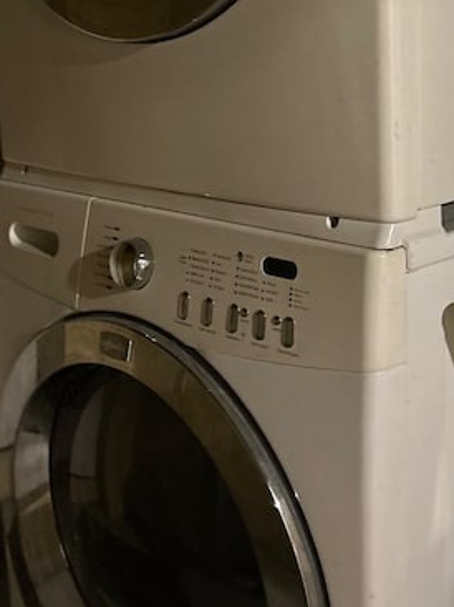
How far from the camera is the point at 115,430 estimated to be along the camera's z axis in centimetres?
124

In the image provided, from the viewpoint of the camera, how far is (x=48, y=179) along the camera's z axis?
3.92 ft

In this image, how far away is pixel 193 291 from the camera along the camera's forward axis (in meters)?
1.02

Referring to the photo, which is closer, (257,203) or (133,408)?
(257,203)

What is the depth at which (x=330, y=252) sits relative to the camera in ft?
2.99

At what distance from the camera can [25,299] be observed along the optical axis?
3.97 ft

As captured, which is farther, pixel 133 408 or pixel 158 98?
pixel 133 408

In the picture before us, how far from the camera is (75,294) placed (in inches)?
45.0

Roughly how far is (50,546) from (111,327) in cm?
35

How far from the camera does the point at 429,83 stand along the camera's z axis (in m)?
0.89

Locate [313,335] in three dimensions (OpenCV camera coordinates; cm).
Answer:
(8, 3, 93)

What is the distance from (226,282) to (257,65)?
8.3 inches

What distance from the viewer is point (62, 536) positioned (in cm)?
129

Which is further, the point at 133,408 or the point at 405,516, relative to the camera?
the point at 133,408

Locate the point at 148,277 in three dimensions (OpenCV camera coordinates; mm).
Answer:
(-82, -27, 1063)

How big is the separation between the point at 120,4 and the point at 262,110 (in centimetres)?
20

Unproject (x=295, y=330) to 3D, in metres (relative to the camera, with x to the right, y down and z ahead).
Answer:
(0.06, 0.02, 0.94)

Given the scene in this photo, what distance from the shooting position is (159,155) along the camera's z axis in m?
1.04

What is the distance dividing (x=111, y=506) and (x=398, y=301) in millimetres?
532

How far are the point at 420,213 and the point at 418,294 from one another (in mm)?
72

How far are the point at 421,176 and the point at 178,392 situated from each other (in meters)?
0.33
